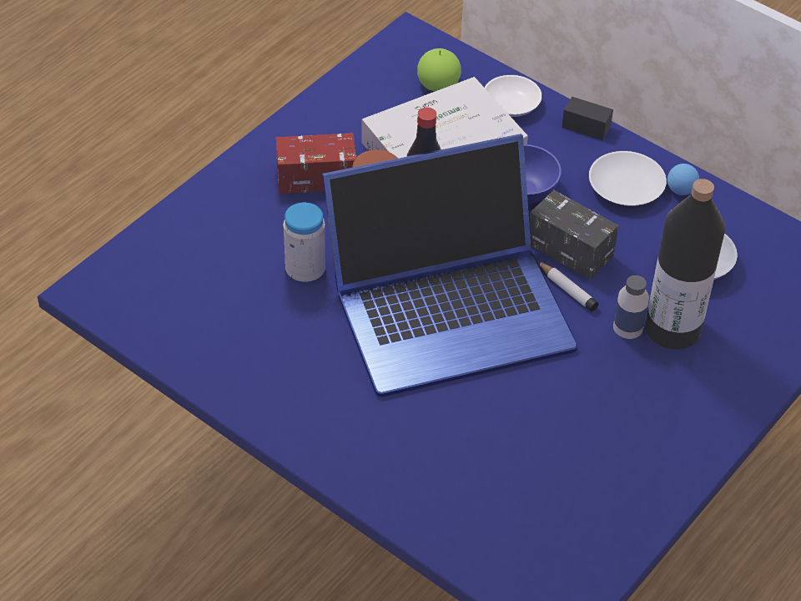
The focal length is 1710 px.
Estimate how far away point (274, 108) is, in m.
3.907
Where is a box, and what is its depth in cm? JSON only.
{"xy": [572, 234], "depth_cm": 270.0}
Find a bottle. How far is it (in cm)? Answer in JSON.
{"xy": [632, 308], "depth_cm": 260.2}
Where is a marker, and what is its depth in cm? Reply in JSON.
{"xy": [570, 287], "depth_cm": 270.1}
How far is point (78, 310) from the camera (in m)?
2.671
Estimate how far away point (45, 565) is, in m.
3.084
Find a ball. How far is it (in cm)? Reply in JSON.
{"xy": [682, 179], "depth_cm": 282.8}
